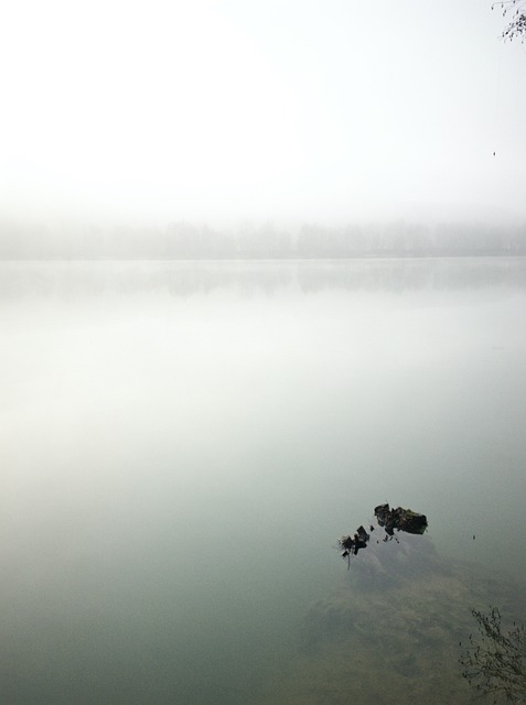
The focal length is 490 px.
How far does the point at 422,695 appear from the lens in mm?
4902

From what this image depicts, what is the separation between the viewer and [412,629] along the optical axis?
5.78 m

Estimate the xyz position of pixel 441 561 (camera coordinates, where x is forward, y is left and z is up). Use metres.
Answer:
(7.07, -2.59, -3.04)

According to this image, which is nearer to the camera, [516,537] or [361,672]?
[361,672]

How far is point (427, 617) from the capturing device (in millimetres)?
5961

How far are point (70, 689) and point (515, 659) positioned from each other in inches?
187

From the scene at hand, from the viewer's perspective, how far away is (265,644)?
224 inches

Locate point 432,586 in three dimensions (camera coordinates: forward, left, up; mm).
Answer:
(6523, -2277, -3142)

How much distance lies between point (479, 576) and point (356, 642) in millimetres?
2145

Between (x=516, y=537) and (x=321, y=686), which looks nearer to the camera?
(x=321, y=686)

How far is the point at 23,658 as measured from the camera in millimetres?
5551

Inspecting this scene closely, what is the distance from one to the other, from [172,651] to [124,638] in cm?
67

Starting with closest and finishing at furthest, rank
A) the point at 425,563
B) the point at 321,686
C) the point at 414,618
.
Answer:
1. the point at 321,686
2. the point at 414,618
3. the point at 425,563

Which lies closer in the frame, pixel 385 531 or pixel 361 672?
pixel 361 672

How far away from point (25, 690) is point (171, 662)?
1513 millimetres

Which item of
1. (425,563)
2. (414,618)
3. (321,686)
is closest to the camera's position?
(321,686)

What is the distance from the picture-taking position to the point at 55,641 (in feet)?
19.1

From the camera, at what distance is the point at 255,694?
5023mm

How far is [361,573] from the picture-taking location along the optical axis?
6910 millimetres

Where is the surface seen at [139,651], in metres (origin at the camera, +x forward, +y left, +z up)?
(5.66, 1.44, -3.48)

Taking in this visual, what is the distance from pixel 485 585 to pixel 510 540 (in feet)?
4.42

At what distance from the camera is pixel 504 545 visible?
24.1 ft

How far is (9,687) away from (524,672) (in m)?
5.38
